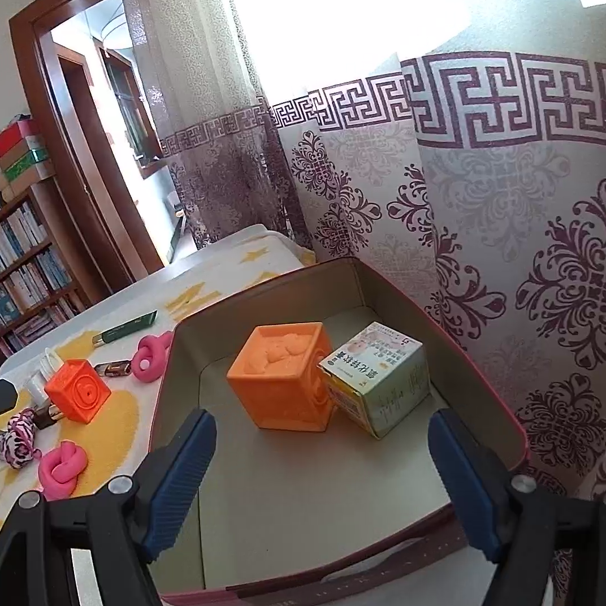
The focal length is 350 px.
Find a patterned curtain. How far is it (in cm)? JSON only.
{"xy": [583, 276], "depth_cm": 18.2}
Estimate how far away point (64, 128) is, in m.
1.121
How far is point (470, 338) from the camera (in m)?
0.217
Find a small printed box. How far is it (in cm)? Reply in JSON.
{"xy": [376, 378], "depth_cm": 18.8}
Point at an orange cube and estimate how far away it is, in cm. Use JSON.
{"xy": [283, 375], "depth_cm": 20.4}
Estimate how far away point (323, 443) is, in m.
0.219
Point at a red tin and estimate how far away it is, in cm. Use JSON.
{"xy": [272, 587], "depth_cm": 10.2}
